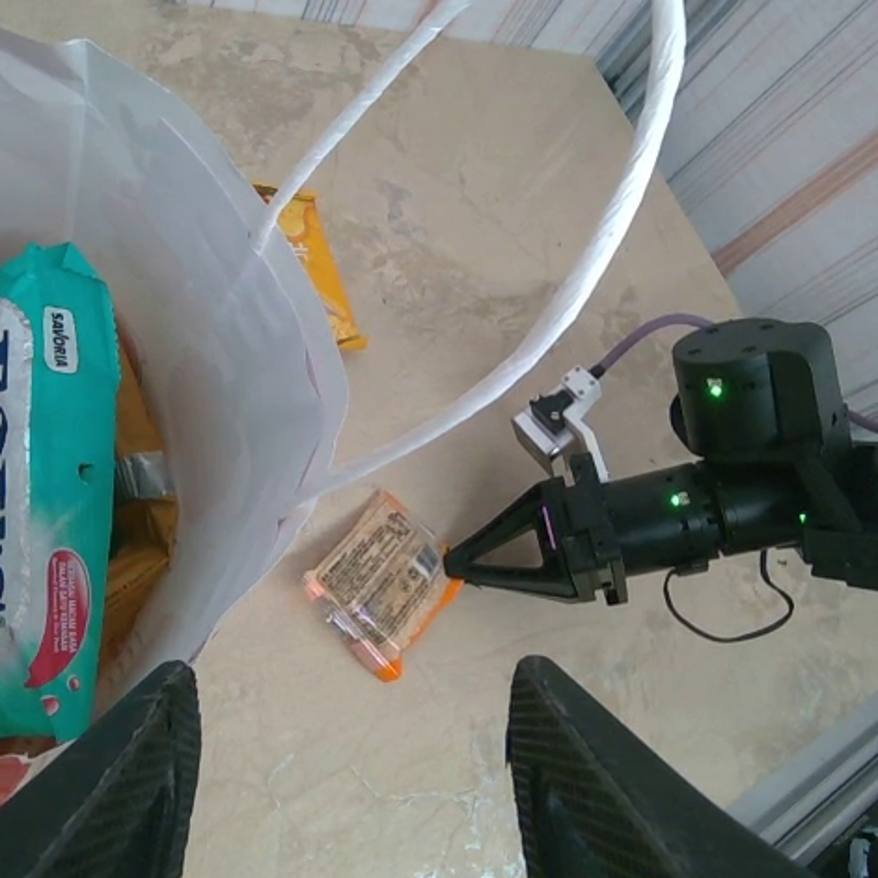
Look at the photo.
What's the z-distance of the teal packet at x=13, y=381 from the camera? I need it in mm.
About 189 millimetres from the camera.

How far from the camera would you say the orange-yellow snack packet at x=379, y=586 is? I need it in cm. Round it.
The camera is 42 centimetres from the orange-yellow snack packet at x=379, y=586.

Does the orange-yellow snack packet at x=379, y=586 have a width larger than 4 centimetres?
Yep.

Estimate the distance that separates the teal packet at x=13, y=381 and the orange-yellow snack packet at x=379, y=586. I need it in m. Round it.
That's roughly 0.27 metres.

